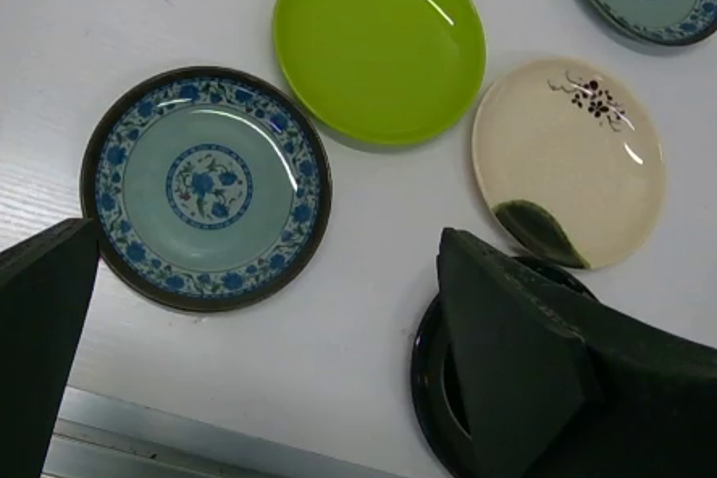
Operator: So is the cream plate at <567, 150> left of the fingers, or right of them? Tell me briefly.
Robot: I'm going with right.
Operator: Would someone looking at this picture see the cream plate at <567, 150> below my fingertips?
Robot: No.
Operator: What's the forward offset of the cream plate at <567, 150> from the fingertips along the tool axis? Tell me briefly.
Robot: 219 millimetres along the approach axis.
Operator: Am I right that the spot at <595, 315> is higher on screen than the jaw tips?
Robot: No.
